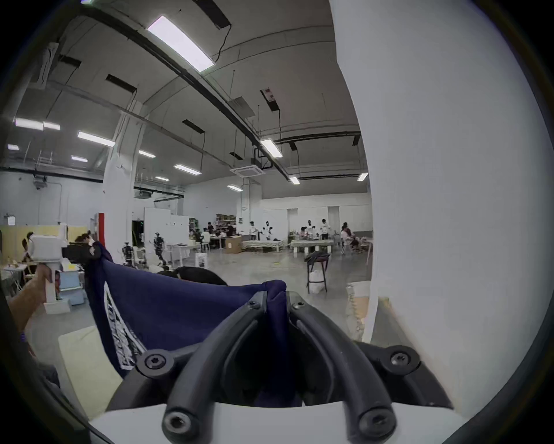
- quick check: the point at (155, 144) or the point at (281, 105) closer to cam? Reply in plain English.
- It's the point at (281, 105).
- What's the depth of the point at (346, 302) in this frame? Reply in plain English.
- I'd estimate 2.34 m.
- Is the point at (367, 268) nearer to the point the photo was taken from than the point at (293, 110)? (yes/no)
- Yes
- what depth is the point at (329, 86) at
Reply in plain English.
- It's about 3.67 m away.
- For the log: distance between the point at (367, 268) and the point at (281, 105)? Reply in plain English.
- Around 5.83 m.
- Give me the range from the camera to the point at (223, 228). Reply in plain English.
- The depth is 8.86 m.
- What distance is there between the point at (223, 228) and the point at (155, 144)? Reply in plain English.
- Approximately 5.66 m.
